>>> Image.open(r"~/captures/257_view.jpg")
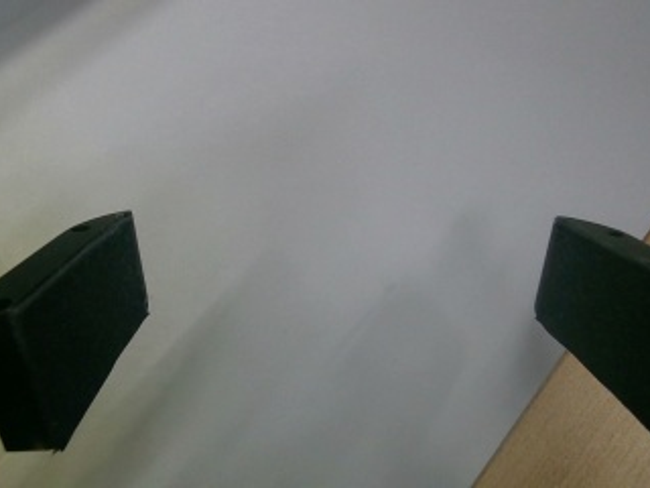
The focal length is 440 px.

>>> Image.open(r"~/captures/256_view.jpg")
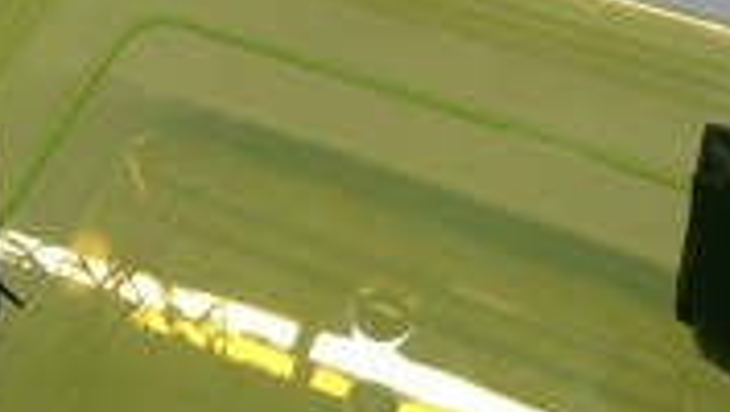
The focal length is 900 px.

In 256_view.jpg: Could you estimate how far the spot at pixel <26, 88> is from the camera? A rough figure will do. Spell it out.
Eighteen centimetres.
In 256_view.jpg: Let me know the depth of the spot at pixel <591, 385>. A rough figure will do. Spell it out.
Sixteen centimetres.
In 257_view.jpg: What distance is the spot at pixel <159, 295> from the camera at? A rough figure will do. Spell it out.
Twelve centimetres.
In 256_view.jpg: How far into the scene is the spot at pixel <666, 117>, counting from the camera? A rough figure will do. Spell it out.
Eighteen centimetres.
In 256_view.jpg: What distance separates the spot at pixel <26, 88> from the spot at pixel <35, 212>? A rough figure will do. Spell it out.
Three centimetres.
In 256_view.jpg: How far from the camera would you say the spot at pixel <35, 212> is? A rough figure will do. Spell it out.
Seventeen centimetres.
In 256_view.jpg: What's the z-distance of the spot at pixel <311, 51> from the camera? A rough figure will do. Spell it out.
Nineteen centimetres.
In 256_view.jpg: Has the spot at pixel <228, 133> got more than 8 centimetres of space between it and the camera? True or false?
True.
